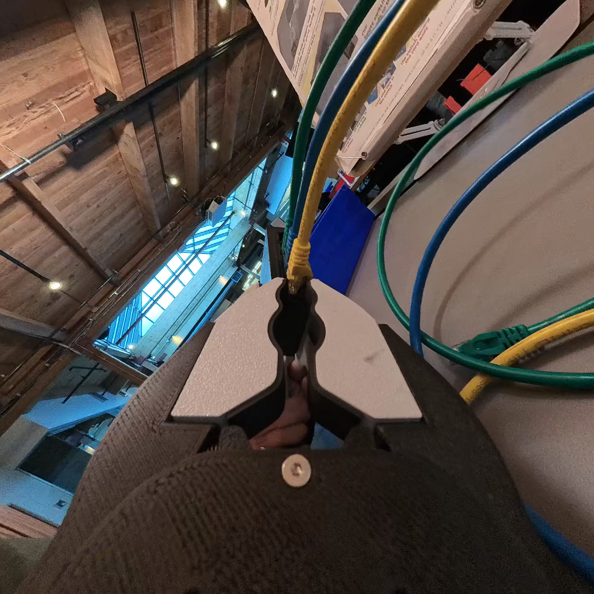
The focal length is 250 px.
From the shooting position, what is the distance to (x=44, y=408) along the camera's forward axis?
4.387 meters

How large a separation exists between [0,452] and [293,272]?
6.011 metres

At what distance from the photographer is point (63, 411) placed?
463.0cm

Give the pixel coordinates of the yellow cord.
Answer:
(328, 154)

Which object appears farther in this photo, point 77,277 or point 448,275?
point 77,277

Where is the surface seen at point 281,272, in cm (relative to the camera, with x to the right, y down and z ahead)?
(-1.0, -1.5, 15.6)

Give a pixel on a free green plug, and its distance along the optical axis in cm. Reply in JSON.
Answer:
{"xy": [492, 340], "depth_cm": 13.0}

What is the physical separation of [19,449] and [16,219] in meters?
3.439

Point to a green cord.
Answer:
[305, 128]

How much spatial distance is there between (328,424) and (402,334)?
0.162m

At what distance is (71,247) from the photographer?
3660 millimetres

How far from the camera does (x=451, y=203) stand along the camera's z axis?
28.1 cm

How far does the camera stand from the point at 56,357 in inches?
167.91

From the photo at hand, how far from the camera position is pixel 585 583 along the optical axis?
0.070 meters

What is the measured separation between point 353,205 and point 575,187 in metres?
0.410

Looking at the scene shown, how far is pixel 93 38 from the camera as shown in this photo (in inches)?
86.44

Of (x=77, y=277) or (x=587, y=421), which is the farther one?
(x=77, y=277)

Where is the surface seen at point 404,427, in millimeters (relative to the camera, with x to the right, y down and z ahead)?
(27, 32, 62)

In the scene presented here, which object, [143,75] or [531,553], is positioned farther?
[143,75]

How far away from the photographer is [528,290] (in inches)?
5.39
